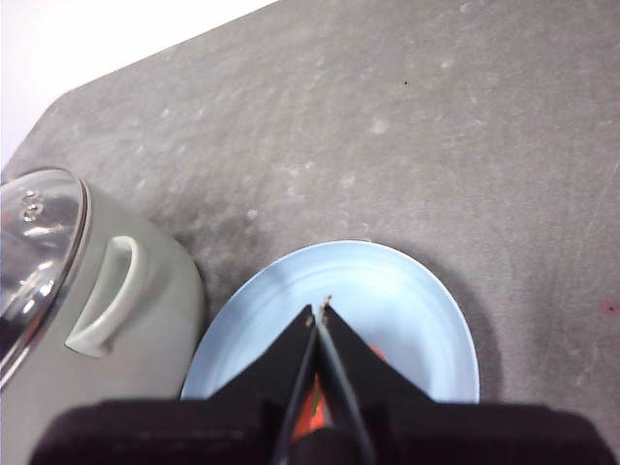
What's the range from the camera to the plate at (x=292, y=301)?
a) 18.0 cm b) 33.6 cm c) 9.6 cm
b)
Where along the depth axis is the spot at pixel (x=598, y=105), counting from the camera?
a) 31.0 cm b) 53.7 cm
a)
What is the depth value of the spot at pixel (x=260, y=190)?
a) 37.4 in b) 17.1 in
b)
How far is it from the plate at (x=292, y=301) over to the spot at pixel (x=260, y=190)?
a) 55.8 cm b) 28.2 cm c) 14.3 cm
c)
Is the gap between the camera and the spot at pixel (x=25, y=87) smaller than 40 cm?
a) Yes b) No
b)
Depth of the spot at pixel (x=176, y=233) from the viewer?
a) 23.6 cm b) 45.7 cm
b)
